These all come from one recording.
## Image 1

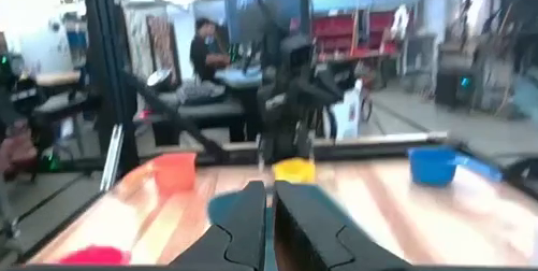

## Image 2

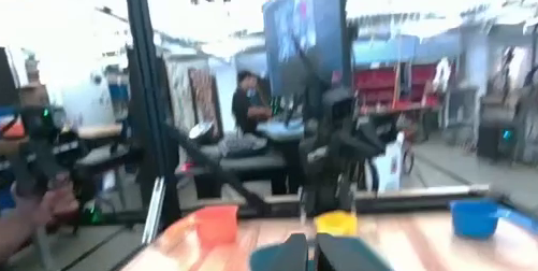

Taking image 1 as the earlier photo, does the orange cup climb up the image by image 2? no
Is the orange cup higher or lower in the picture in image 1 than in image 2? higher
